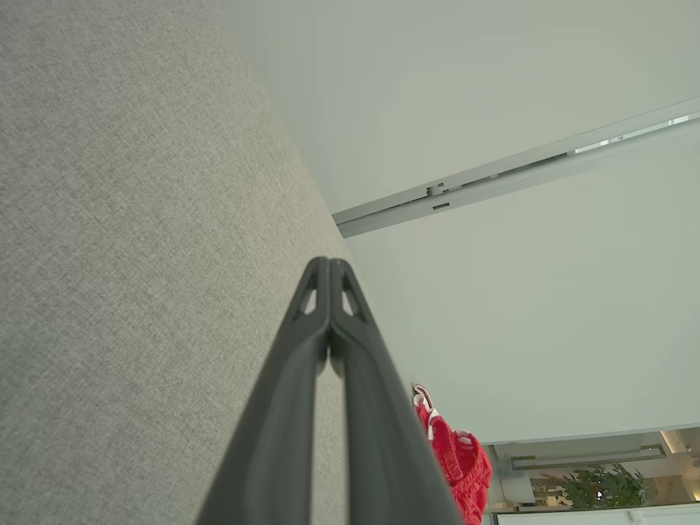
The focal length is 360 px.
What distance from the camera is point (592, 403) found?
1113 millimetres

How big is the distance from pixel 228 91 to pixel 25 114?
0.553 feet

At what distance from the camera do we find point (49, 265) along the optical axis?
12.5 cm

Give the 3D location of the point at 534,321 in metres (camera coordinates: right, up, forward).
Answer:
(0.464, -0.148, 0.932)

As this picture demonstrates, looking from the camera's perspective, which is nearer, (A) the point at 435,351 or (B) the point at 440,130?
(B) the point at 440,130

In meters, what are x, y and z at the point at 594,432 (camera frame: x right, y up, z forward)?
(0.790, -0.551, 1.201)

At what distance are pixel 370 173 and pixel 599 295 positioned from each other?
0.612 meters

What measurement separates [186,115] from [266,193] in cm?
8.8

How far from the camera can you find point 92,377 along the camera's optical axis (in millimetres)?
133

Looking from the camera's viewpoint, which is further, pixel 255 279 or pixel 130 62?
pixel 255 279

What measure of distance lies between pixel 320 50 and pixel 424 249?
1.521ft

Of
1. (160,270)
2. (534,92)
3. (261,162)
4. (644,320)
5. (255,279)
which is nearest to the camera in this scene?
(160,270)

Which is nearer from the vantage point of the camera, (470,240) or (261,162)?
(261,162)

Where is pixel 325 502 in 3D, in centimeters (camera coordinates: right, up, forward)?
(-1.8, -17.7, 26.2)

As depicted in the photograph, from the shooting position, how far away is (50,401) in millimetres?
118

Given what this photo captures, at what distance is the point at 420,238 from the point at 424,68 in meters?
0.348

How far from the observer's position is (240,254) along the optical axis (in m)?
0.233

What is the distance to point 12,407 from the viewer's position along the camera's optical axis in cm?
10.8

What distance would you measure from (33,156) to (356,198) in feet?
2.143

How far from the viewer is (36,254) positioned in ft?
0.396

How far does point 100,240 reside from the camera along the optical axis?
145 mm

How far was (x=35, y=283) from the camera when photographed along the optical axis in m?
0.119

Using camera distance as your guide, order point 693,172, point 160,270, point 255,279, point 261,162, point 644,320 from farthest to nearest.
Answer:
1. point 644,320
2. point 693,172
3. point 261,162
4. point 255,279
5. point 160,270
